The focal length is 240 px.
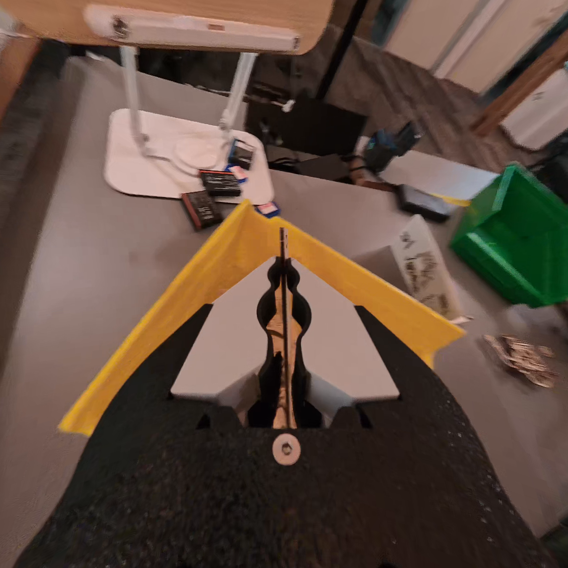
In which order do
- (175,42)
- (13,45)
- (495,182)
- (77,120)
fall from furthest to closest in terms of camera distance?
(495,182) → (77,120) → (13,45) → (175,42)

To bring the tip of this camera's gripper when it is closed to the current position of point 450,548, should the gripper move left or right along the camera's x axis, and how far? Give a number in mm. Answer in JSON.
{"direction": "right", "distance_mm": 27}

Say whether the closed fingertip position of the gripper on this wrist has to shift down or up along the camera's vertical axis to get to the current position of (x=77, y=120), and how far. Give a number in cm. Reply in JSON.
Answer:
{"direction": "up", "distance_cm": 20.8}

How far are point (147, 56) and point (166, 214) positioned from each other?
1.737 metres

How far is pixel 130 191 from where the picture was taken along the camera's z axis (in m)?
0.304

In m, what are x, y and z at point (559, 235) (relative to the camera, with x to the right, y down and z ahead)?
(0.652, -0.114, 0.564)

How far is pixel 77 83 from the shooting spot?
35.1cm

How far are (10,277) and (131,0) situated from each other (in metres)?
0.260

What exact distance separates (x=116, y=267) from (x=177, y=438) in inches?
10.65

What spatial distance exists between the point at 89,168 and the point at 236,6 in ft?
0.804

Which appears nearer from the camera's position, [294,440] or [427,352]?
[294,440]

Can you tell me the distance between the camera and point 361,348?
78mm

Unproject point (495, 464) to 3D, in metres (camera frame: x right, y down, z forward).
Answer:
(0.292, 0.249, 0.329)

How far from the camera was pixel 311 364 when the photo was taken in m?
0.072

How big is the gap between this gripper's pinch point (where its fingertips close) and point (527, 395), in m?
0.528

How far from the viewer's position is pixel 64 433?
19.7 cm

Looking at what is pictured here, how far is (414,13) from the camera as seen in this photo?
2.913 m

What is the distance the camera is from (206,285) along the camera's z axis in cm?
24.3

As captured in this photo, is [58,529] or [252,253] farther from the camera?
[252,253]

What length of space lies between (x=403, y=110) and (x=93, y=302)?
10.898 feet

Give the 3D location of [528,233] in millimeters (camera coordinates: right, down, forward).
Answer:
(638, -132, 622)

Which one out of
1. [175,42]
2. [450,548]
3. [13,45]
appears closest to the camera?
[450,548]

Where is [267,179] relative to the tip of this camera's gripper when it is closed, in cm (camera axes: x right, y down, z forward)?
(-2.8, -16.2, 25.1)

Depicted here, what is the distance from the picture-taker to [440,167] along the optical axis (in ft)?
2.180

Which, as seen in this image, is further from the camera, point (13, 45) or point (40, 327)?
point (13, 45)

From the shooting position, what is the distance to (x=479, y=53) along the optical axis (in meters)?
3.404

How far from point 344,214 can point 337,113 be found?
0.221 m
